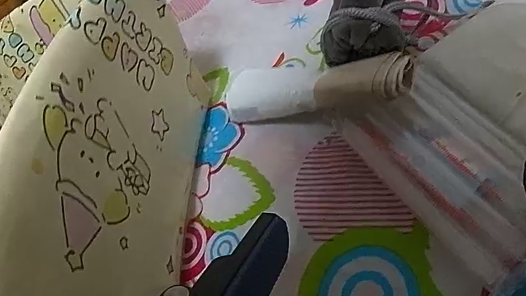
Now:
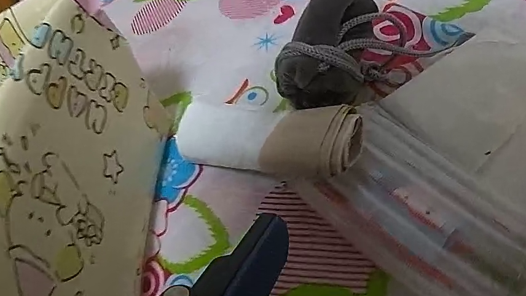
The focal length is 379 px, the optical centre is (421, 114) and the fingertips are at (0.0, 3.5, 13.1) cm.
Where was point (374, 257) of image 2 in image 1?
[413, 206]
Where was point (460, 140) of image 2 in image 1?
[490, 87]
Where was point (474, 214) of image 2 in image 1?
[501, 162]
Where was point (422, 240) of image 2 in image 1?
[457, 185]
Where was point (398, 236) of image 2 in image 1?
[436, 182]
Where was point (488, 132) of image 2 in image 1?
[514, 81]
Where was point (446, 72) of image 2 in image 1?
[472, 33]
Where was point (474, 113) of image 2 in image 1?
[499, 66]
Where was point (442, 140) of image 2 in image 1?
[474, 88]
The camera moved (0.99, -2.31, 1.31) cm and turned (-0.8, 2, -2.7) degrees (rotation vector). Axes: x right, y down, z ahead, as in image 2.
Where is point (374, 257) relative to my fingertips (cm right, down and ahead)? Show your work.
Match in image 1: (413, 206)
Lens distortion: too large to triangulate
Estimated depth ≈ 12.9 cm
Right of the camera ≈ -1.7 cm
Down from the camera ≈ 5.1 cm
Offset = (right, down, depth) − fingertips = (-1.7, 5.1, 12.9) − (0.0, 3.5, 13.1) = (-1.7, 1.6, -0.2) cm
Is that point where the fingertips would close? maybe
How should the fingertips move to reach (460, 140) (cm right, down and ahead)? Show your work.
Match in image 1: (490, 87)
Lens distortion: small
Without the rotation = (490, 87) rotated by (0.8, -2, 2.7) degrees = (478, 85)
Parallax in y = 85 − 140 = -55 px
Pixels from centre = 85 − 114 = -29 px
Depth = (focal length × move down − pixels from centre × move ahead) ÷ parallax = (379 × (-2.31) − (-29) × 1.31) ÷ (-55) = (-875.49 − (-37.99)) ÷ (-55) = -837.5 ÷ (-55) = 15.2 cm
Right of the camera = (x − centre x) × depth ÷ focal length = (460 − 421) × 15.2 ÷ 379 = 1.6 cm
Down from the camera = (y − centre y) × depth ÷ focal length = (140 − 114) × 15.2 ÷ 379 = 1.0 cm
Offset = (right, down, depth) − fingertips = (1.6, 1.0, 15.2) − (0.0, 3.5, 13.1) = (1.6, -2.5, 2.1) cm
Is that point where the fingertips would close? no
